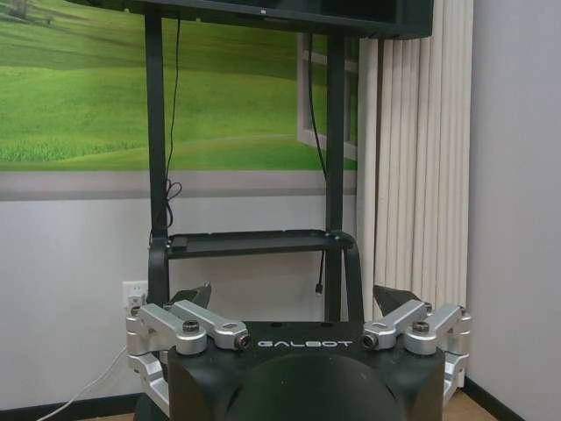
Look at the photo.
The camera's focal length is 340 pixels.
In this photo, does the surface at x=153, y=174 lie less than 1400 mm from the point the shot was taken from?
yes

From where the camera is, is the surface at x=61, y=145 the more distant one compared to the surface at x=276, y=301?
no

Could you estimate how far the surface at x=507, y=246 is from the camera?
~1033 mm

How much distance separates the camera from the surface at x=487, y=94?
~1075 mm

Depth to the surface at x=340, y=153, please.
~1042 mm

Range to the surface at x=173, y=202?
~1076 mm

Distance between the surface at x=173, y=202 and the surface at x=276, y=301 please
~479 mm

